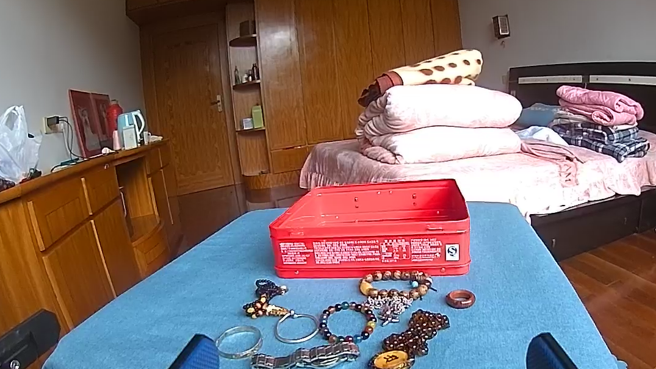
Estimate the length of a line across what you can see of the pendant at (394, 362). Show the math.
Physical span ≈ 3.3 cm
Edges: (370, 367), (411, 359)
Apparent span = √((411 - 370)² + (367 - 359)²) = 42 px
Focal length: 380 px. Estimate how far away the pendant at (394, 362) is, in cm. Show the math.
Distance = focal length × physical span / apparent span = 380 × 3.3 / 42 = 29.9 cm
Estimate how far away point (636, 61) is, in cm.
196.8
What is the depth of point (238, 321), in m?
0.38
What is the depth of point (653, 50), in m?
1.80
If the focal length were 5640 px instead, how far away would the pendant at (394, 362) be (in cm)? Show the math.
Distance = focal length × physical span / apparent span = 5640 × 3.3 / 42 = 443.1 cm
